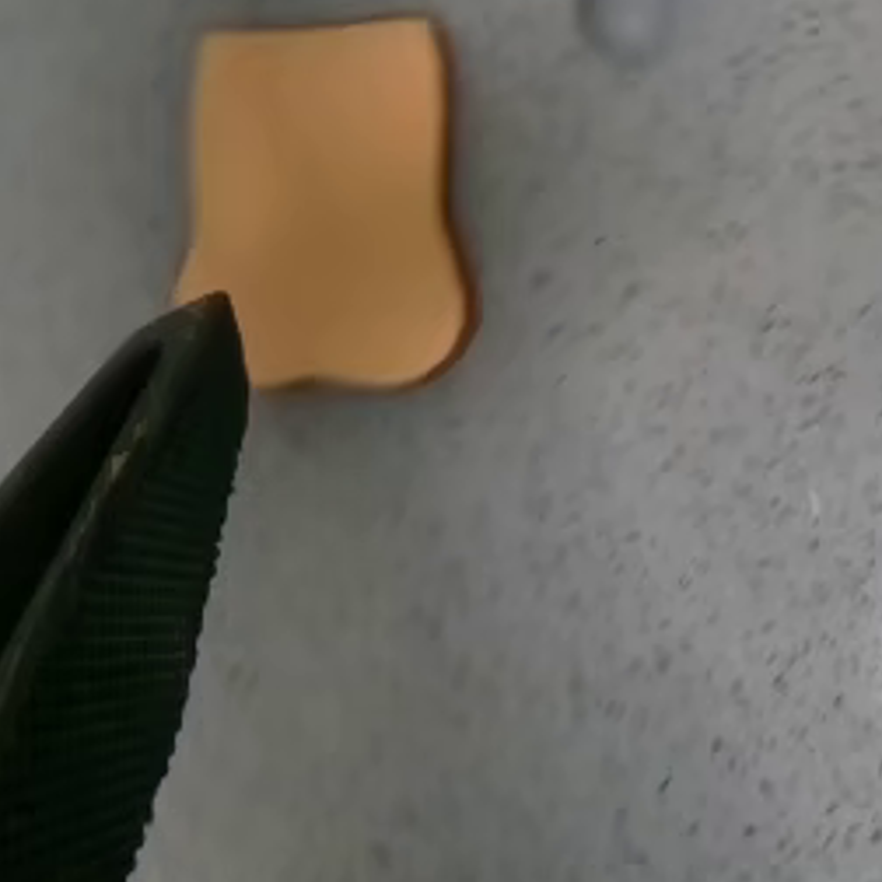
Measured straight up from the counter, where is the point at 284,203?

It's 22 mm up.

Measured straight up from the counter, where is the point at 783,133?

It's 0 mm up.

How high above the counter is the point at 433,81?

Its height is 21 mm.

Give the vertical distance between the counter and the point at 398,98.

It's 21 mm up.

